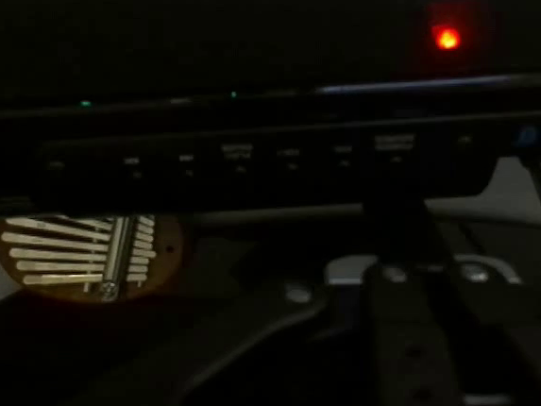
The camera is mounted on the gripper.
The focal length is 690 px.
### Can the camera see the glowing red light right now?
Yes.

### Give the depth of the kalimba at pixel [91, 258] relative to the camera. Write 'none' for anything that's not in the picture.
9.5 inches.

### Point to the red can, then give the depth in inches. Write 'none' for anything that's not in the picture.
none

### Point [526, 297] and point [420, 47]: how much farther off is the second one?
1.8 inches.

